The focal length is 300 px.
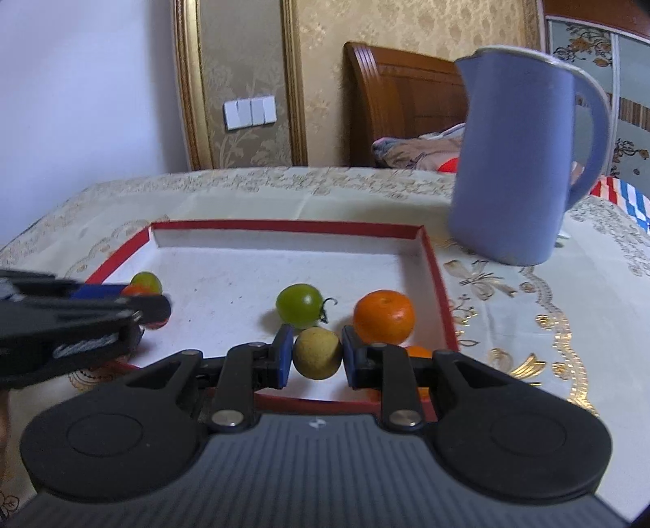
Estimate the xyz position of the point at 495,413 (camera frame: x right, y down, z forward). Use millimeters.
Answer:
(39, 34, 51)

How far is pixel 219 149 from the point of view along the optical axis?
0.91m

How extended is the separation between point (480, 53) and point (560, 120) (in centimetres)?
10.9

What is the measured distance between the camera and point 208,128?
857 millimetres

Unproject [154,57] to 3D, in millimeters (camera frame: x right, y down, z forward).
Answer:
(-530, -653, 716)

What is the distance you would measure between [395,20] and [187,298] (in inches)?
57.12

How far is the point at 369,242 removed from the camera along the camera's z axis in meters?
0.31

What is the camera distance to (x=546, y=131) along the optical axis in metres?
0.22

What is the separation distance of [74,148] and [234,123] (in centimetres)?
55.5

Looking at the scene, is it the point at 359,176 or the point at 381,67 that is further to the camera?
the point at 381,67

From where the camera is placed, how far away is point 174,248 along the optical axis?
0.34 meters

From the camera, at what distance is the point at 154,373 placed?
0.07 metres

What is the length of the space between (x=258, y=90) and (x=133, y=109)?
0.43 metres

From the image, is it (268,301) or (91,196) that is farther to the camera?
(91,196)

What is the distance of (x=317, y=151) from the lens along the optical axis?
1.14 meters

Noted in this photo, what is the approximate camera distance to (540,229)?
26.6 cm

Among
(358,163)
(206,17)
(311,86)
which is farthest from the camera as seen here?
(358,163)

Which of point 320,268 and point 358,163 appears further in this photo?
point 358,163

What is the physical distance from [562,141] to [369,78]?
0.98m

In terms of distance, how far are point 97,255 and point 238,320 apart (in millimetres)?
280

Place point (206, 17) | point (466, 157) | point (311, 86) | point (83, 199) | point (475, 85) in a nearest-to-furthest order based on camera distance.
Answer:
point (475, 85) → point (466, 157) → point (83, 199) → point (206, 17) → point (311, 86)

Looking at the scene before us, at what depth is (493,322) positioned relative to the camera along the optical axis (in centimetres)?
22.1

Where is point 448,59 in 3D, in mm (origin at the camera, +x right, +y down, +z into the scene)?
(726, -1095, 1292)
